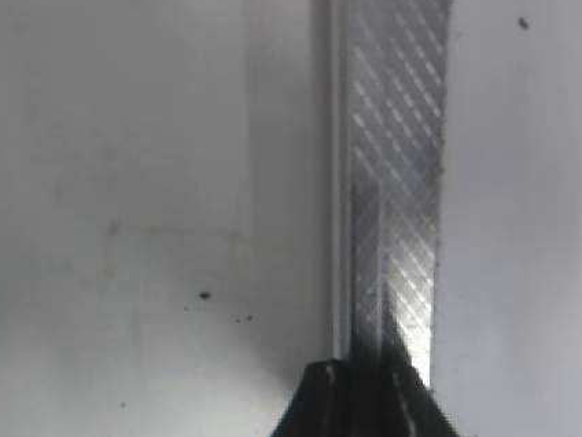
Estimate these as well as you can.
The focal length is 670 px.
Query: I'm checking: pixel x=413, y=390 further than 7 cm from the camera? Answer yes or no.
Result: yes
Query: From the camera, how far is pixel x=92, y=85, in centimetres?
Result: 11.1 cm
Query: How far does the camera sit from pixel x=290, y=334, in centimetres?
Result: 12.9 cm
Query: Give me the range from the camera to pixel x=456, y=329. Answer in centimetres.
Result: 13.0 cm
Query: How far into the scene is pixel x=479, y=261, counting from the camera, in centimetres?
Result: 12.7 cm
Query: How far does pixel x=92, y=85 sit from pixel x=212, y=348, in centimetres?
Result: 5.1 cm
Query: Pixel x=293, y=13 to pixel x=456, y=329, how far, in centimetres?
Result: 6.6 cm
Query: Say whether pixel x=212, y=348 is located less than 7 cm from the camera that shot this. Answer yes or no.
Result: no
